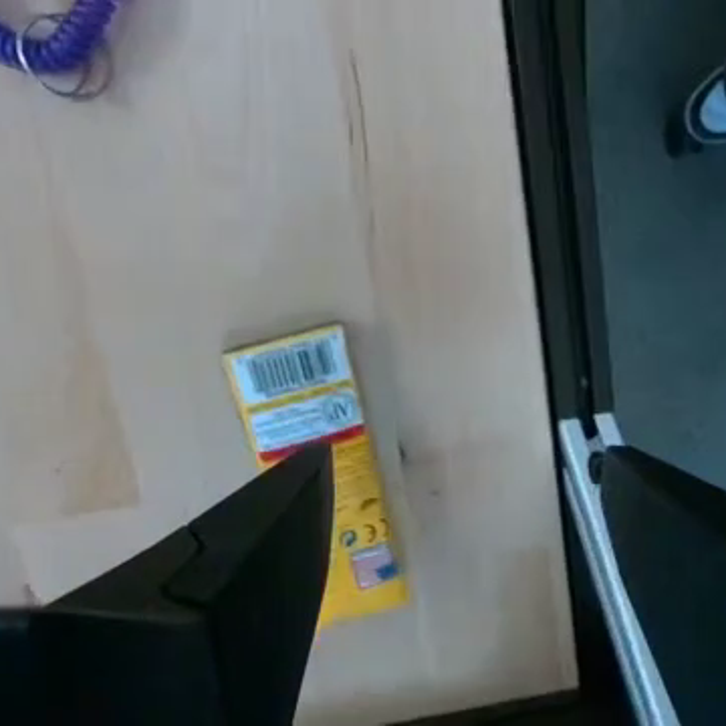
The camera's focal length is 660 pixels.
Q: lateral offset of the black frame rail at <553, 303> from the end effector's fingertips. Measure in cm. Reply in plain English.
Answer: In the left-right direction, the black frame rail at <553, 303> is displaced from the claw by 4 centimeters right.
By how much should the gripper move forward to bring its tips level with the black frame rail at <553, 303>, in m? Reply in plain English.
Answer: The axial distance from the jaws to the black frame rail at <553, 303> is 0.11 meters.
